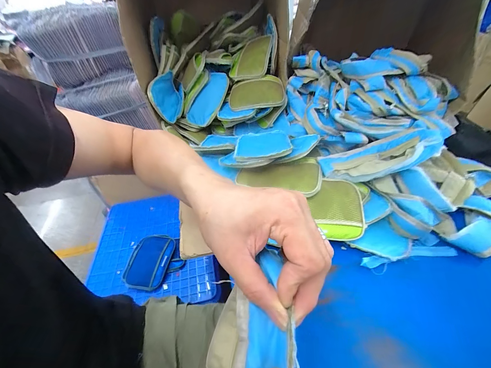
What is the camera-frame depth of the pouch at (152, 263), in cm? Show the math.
Edges: (159, 235), (138, 289)
Physical size parallel to the image plane ≈ 21.4 cm
Size in the image = √((159 − 138)² + (289 − 235)²) = 58 px
Focal length ≈ 230 px
Depth = focal length × physical size ÷ size in the image = 230 × 21.4 ÷ 58 = 84.9 cm
